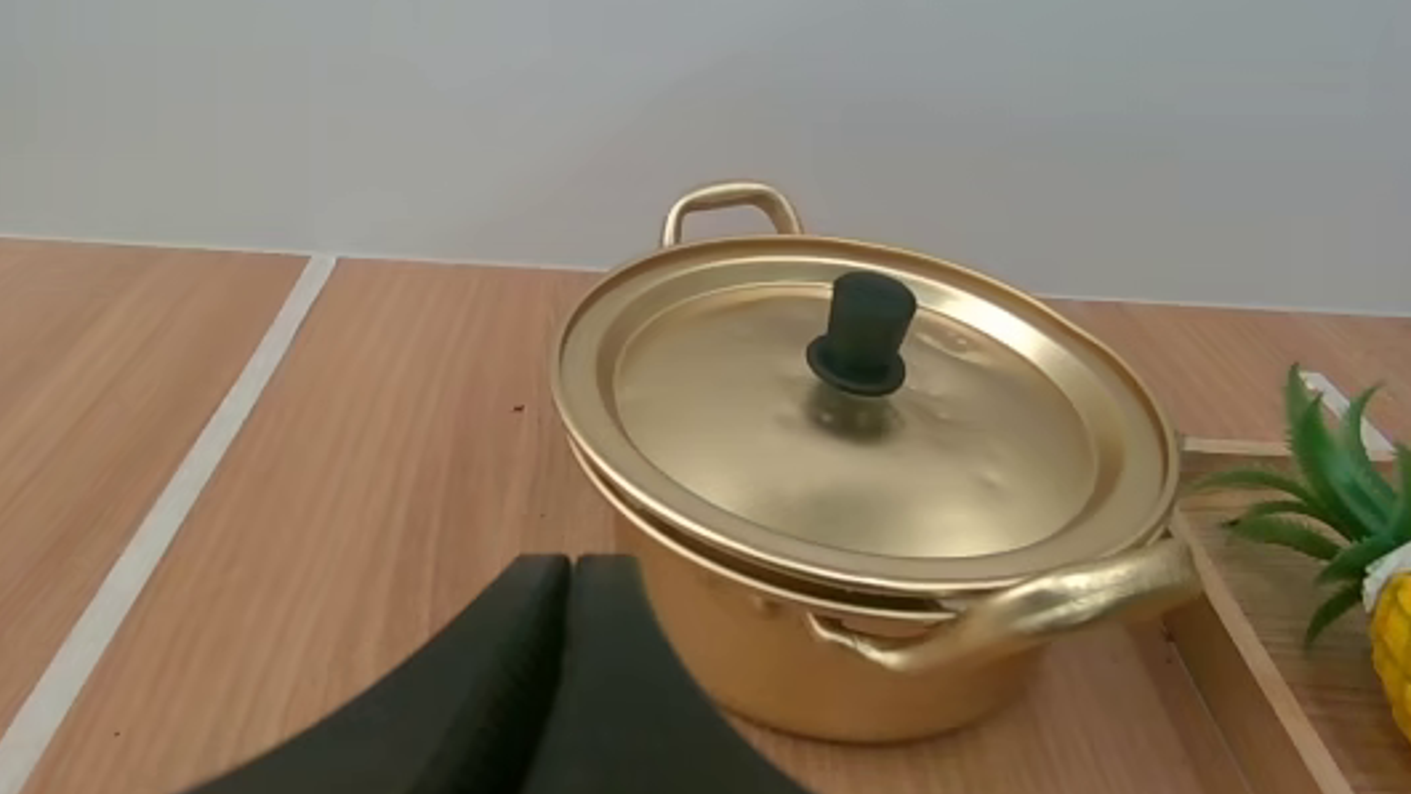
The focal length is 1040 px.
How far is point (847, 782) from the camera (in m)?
0.265
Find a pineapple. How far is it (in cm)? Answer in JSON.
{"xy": [1404, 555], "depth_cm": 27.5}
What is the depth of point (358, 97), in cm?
45.3
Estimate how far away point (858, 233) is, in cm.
48.9
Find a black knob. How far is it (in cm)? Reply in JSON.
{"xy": [871, 305], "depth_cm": 27.2}
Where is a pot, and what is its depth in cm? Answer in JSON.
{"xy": [877, 475], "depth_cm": 25.3}
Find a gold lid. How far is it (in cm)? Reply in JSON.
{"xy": [1020, 456], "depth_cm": 26.9}
